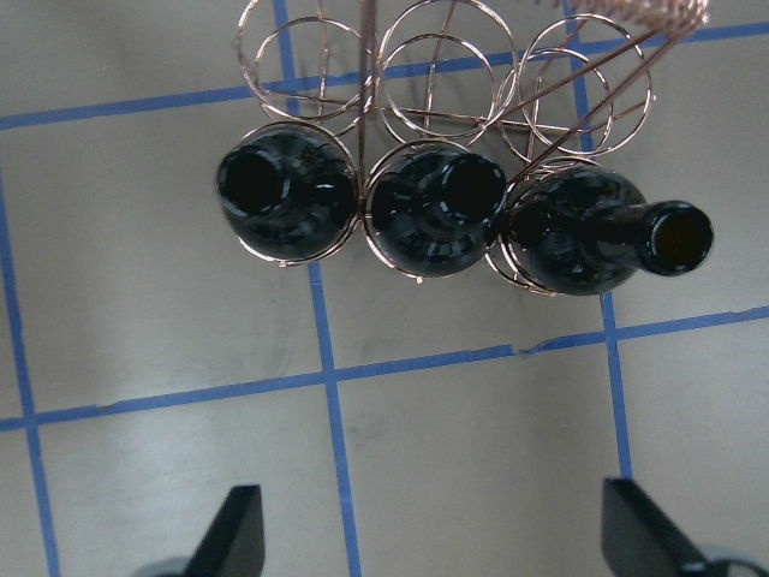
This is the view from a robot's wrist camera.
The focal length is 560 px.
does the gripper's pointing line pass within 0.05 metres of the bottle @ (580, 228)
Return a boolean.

false

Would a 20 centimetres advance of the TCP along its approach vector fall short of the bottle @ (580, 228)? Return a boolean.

false

